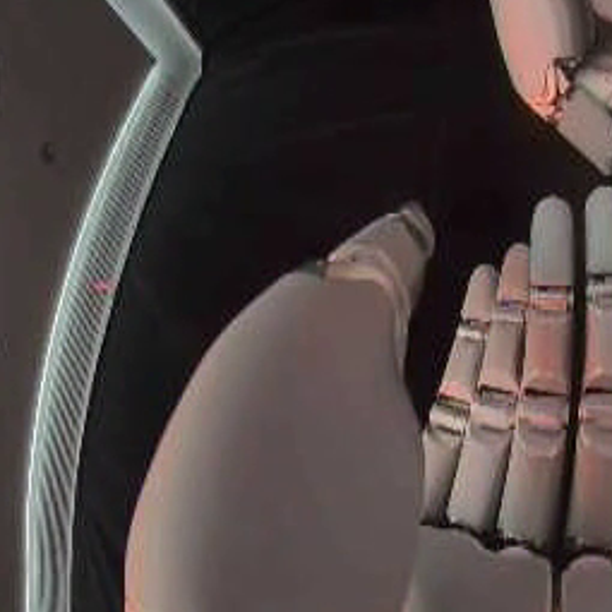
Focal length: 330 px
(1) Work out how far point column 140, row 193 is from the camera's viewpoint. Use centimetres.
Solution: 123.0 centimetres
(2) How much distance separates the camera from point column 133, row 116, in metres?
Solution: 1.197 metres
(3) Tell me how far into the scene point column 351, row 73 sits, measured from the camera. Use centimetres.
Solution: 84.9 centimetres
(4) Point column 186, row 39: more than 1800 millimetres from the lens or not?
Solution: no
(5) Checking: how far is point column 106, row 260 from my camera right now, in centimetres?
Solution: 113.9 centimetres
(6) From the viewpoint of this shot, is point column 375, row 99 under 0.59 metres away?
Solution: no
